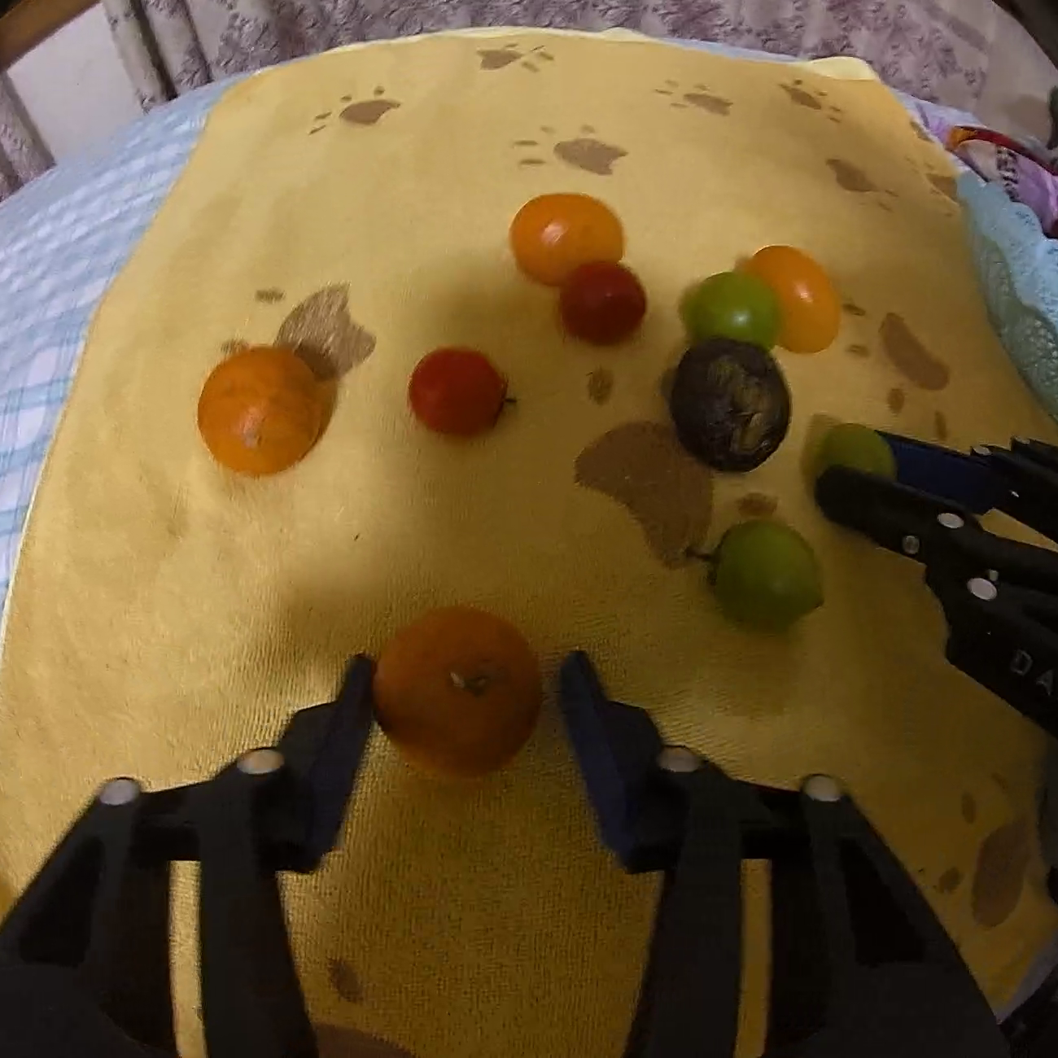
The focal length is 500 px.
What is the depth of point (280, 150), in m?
0.221
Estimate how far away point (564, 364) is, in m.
0.151
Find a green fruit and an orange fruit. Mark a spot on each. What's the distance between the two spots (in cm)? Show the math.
Green fruit: pixel (767, 578), depth ~ 10.7 cm
Orange fruit: pixel (459, 692), depth ~ 9.6 cm
Offset across the image ~ 7.7 cm
Depth offset = 10.7 - 9.6 = 1.1 cm
Straight-line distance = sqrt(offset across the image**2 + depth offset**2) = sqrt(7.7**2 + 1.1**2) = 7.8 cm
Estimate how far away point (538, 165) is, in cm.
19.1
